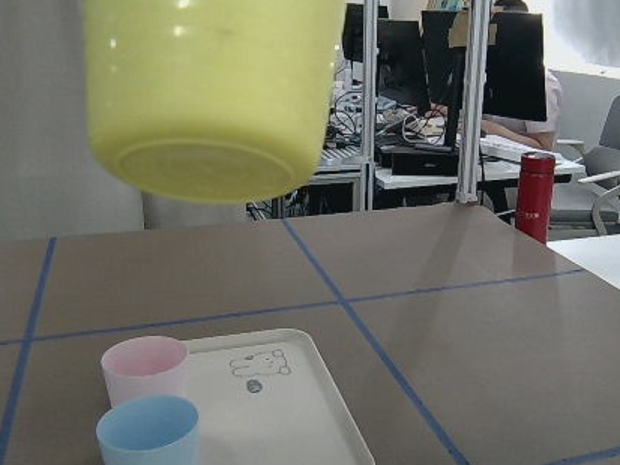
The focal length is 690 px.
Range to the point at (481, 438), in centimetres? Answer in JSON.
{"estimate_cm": 65.4}
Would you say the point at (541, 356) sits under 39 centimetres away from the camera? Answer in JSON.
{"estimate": false}
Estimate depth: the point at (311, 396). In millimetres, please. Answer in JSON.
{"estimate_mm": 732}
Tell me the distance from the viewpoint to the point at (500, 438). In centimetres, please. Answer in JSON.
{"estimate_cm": 65.3}
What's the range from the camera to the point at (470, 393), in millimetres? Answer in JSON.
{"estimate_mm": 730}
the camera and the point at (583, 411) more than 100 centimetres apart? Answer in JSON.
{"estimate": false}
